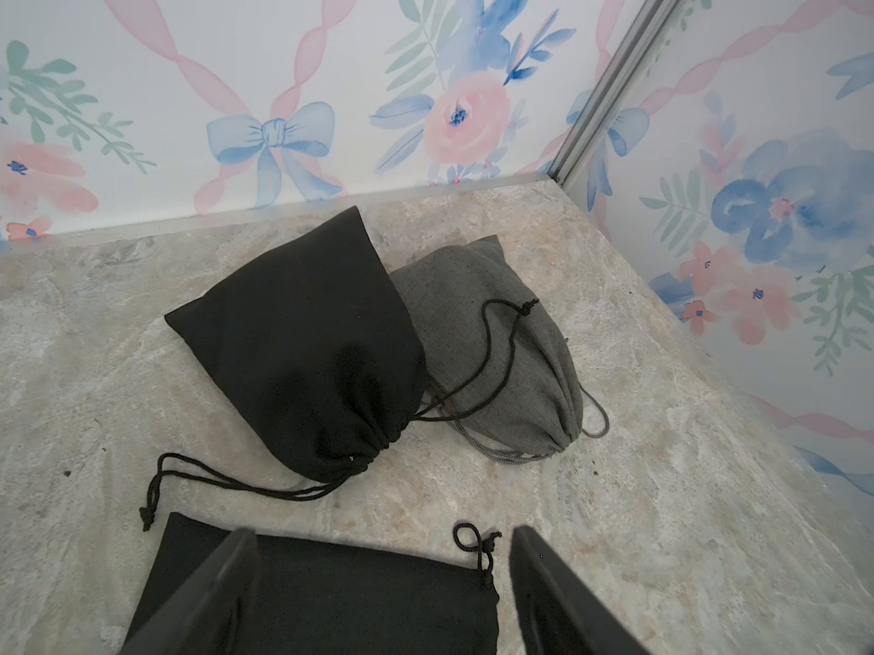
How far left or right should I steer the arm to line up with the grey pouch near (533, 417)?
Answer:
right 0.129 m
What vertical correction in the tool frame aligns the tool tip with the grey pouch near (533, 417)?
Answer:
down 0.118 m
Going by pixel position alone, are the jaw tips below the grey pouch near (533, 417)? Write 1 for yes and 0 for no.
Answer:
1
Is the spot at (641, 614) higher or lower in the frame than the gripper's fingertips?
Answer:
lower
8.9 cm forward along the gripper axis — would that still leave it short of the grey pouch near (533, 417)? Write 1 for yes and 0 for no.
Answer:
1
